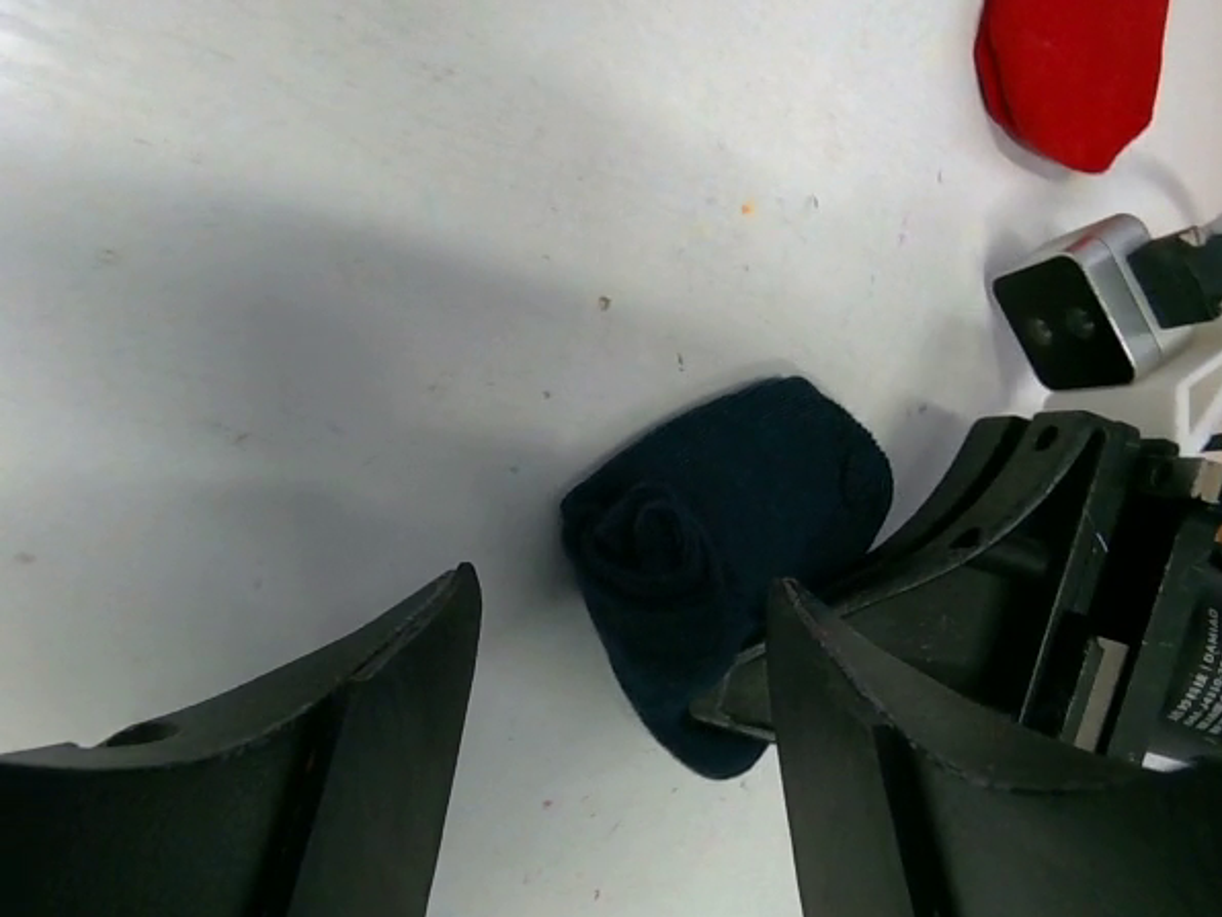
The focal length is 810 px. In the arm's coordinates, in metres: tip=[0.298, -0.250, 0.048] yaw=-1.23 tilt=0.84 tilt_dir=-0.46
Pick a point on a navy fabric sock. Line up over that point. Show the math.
Navy fabric sock: pixel (763, 487)
Where the gripper would land: (521, 532)
Gap right in the picture: about 0.063 m
Gap up in the picture: about 0.001 m
Picture right, in the arm's axes = (cos(yaw), sin(yaw)) = (cos(-1.23), sin(-1.23)) = (0.334, -0.942)
Picture up, in the arm's axes = (-sin(yaw), cos(yaw)) = (0.942, 0.334)
Move = gap right * picture right + gap up * picture up = 0.063 * (0.334, -0.942) + 0.001 * (0.942, 0.334) = (0.022, -0.059) m
New position = tip + move = (0.298, -0.250) + (0.022, -0.059) = (0.320, -0.309) m
Length of the move = sqrt(0.022^2 + (-0.059)^2) = 0.063 m
Lined up to begin with (within 0.02 m)? 0.063 >= 0.02, so no
